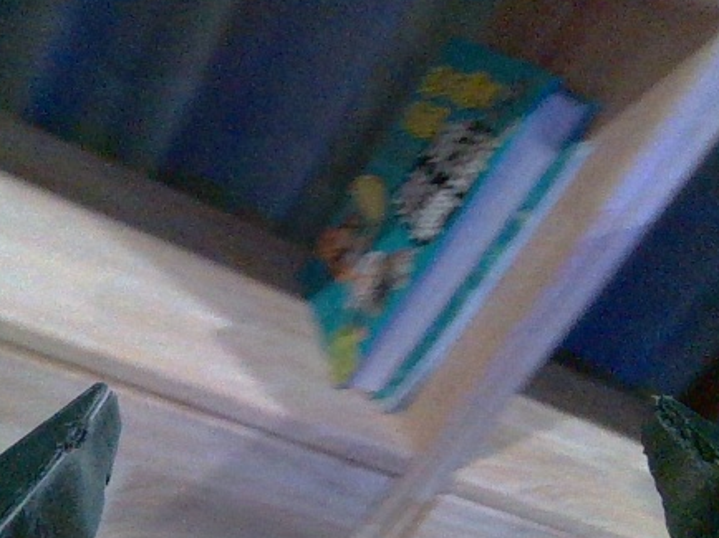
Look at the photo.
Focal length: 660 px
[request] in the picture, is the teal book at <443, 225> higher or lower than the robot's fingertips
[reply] higher
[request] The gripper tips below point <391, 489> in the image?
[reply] no
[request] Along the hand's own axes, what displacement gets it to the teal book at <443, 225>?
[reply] 7.2 cm right, 11.6 cm down, 30.9 cm forward
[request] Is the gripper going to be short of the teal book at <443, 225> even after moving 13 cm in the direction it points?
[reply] yes
